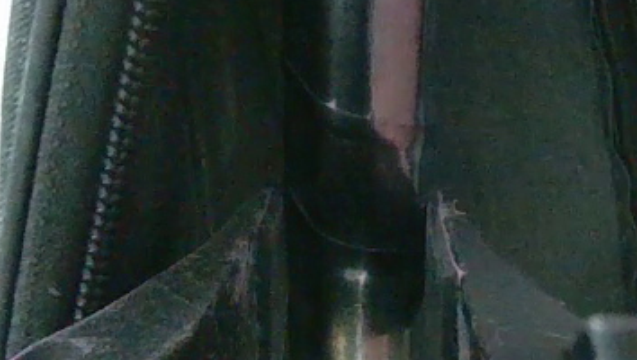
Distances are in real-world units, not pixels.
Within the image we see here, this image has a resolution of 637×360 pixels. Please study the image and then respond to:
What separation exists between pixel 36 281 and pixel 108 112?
0.076 ft

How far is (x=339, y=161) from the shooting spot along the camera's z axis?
0.403 feet

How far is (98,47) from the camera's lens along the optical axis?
0.102 m

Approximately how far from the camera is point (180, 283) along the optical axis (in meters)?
0.099

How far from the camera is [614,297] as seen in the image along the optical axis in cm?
16.3

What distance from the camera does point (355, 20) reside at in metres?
0.117

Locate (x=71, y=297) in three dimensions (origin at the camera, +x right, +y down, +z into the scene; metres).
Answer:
(-0.031, 0.015, 0.104)

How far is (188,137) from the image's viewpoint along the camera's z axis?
0.121 metres

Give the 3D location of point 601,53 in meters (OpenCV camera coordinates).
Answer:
(0.055, -0.024, 0.145)

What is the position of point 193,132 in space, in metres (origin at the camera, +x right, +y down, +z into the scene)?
(-0.019, -0.008, 0.122)

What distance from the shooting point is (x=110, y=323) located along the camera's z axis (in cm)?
8.7

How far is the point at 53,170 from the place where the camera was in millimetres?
104

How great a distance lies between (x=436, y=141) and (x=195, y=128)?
0.041 m

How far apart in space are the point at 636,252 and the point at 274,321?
0.085 meters

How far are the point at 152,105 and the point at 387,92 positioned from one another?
0.116 ft

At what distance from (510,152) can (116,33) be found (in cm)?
7.9

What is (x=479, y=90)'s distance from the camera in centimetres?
14.2

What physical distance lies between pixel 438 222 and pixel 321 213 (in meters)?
0.019
